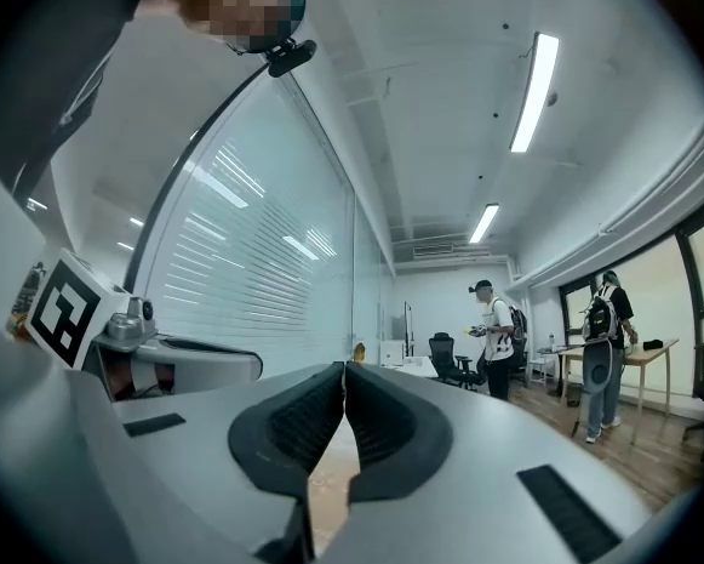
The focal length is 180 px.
closer one? the spot at 199,252 / the spot at 387,254
A. the spot at 387,254
B. the spot at 199,252

B. the spot at 199,252

Distance from camera to the spot at 360,339: does it exceed 2.7m?
A. Yes
B. No

B. No

Which one is closer up, the spot at 292,246 or the spot at 445,217?
A. the spot at 445,217
B. the spot at 292,246

B. the spot at 292,246

Work out how far the spot at 430,370 is from the camera's viewpoint.
A. 0.5m
B. 3.5m
C. 0.9m
D. 1.8m

D. 1.8m

